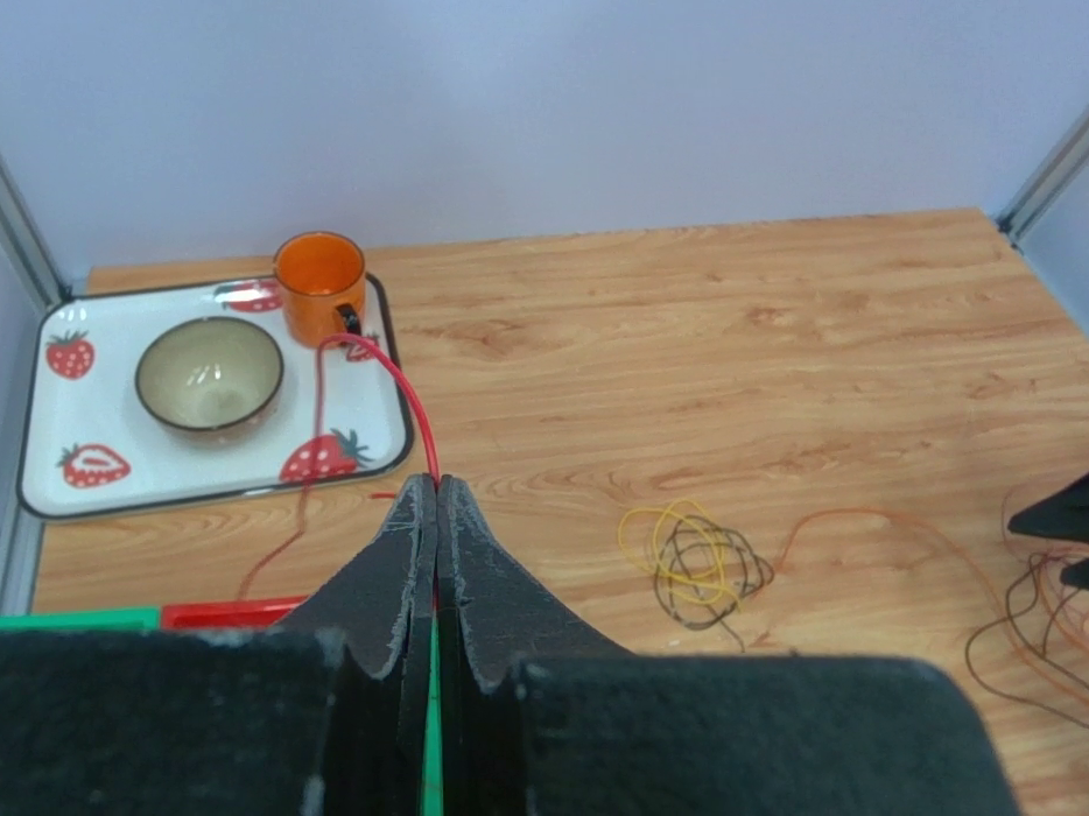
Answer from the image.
**Question:** If told to leave out the narrower object, which of the orange mug or the strawberry tray at (112, 464) would you keep?
**Answer:** The strawberry tray.

**Question:** For a product photo, which of the orange mug or the strawberry tray at (112, 464) would fit in the smaller light tent?
**Answer:** The orange mug.

**Question:** Which vertical line of a 3x3 composition grid lies closer to the orange mug: left or right?
**Answer:** Left.

